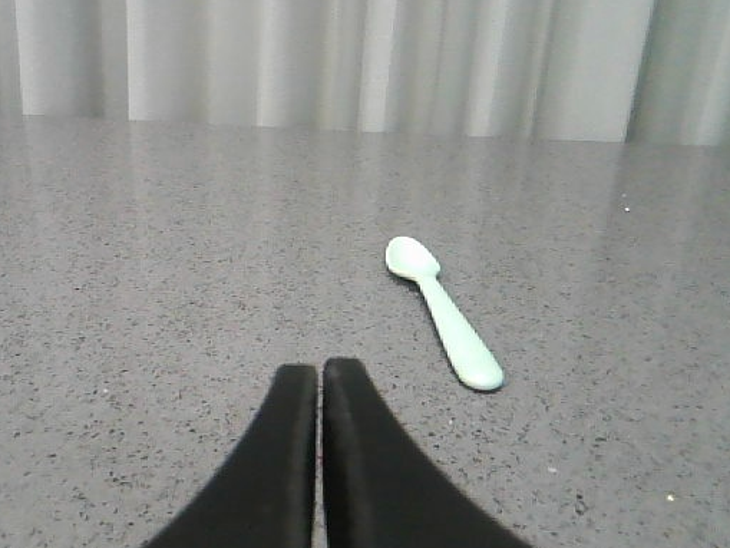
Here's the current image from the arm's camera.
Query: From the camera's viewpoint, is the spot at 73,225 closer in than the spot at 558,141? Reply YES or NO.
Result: YES.
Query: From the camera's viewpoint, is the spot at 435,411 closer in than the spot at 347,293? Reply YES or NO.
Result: YES.
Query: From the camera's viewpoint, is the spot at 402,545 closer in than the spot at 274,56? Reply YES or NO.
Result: YES.
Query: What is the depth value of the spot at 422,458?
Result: 0.089 meters.
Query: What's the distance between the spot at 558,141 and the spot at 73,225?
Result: 0.552 meters.
